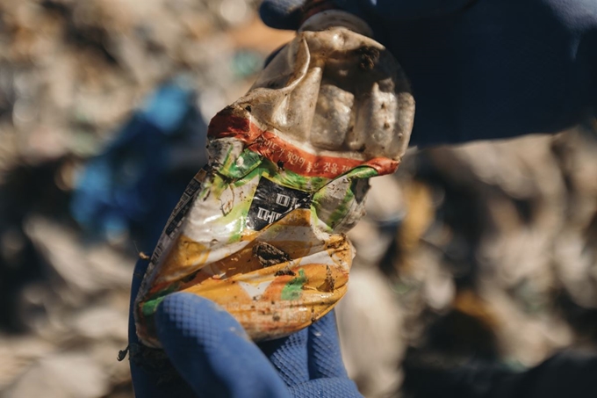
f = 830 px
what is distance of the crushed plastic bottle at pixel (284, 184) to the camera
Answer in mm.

305 mm

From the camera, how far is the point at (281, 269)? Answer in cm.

29.9 cm

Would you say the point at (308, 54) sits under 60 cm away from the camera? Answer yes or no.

yes

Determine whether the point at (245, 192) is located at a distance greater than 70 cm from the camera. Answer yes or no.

no

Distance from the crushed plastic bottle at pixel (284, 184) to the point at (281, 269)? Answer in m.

0.032 m

